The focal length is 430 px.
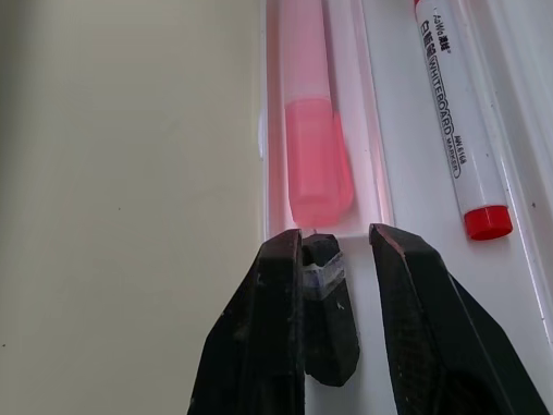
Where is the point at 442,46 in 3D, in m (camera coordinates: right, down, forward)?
(0.060, -0.058, 0.150)

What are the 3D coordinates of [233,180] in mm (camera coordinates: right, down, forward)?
(-14, -9, 145)

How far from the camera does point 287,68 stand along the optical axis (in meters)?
0.146

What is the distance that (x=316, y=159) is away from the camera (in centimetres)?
13.0

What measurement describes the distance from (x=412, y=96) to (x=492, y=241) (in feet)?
0.184

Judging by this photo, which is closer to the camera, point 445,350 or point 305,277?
point 445,350

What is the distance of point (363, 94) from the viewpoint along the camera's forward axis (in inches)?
5.84

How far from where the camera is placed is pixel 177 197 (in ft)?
0.476

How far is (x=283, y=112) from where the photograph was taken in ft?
0.491

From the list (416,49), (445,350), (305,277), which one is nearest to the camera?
(445,350)

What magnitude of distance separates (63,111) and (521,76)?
16.6 cm

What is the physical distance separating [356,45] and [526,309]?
4.14 inches

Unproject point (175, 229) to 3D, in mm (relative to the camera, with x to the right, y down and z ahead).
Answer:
(-32, 7, 141)

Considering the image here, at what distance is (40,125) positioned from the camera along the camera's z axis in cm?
16.3

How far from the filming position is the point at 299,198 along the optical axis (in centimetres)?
12.7

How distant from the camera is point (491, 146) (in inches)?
5.31

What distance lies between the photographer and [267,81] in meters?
0.155

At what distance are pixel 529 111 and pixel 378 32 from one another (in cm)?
6.0

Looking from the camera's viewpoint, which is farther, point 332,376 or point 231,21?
point 231,21

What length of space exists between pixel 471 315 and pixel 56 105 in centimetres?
16.1

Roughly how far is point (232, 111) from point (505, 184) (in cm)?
9.5

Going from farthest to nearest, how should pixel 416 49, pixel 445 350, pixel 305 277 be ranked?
pixel 416 49 > pixel 305 277 > pixel 445 350

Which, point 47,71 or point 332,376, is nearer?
point 332,376
